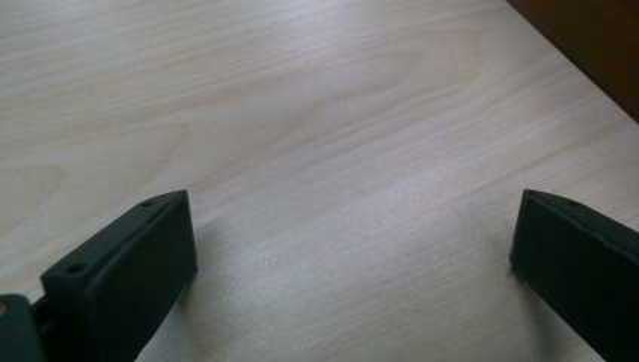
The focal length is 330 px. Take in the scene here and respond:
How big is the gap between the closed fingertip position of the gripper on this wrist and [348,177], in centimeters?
0.9

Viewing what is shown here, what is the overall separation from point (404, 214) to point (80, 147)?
119 mm

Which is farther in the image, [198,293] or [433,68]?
[433,68]

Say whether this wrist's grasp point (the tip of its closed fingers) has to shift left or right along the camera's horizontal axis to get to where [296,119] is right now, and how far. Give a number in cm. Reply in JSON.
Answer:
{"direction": "left", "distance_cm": 1.9}

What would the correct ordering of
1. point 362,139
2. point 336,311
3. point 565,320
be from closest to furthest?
point 565,320 → point 336,311 → point 362,139

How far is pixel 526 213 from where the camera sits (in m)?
0.083

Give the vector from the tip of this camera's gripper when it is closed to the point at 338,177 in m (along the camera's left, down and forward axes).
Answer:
(0.003, -0.009, 0.001)

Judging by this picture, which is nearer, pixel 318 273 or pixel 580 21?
pixel 318 273

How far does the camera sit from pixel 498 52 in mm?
140

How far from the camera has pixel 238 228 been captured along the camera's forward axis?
107 millimetres

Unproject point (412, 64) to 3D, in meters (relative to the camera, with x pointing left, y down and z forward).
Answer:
(-0.039, -0.049, 0.137)

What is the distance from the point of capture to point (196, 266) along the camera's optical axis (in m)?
0.099

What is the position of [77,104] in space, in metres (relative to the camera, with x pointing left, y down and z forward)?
(0.095, -0.030, 0.127)

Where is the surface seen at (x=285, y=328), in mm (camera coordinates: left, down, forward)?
(10, 42, 94)

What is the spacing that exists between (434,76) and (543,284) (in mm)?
88

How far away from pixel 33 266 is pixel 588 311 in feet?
0.488

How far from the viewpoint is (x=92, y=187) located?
0.113 meters

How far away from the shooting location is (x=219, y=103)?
12.8 cm

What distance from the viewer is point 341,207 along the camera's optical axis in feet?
0.360

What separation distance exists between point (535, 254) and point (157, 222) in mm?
89

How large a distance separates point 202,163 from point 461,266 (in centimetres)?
9.3

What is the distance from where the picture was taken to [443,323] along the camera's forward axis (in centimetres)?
9.4

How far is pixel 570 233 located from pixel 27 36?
21.0 cm

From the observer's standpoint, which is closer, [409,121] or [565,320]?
[565,320]

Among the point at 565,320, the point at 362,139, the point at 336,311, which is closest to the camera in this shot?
the point at 565,320

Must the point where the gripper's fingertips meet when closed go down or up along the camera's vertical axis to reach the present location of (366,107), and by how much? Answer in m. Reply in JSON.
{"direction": "up", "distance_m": 0.036}

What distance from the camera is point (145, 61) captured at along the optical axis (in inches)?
5.41
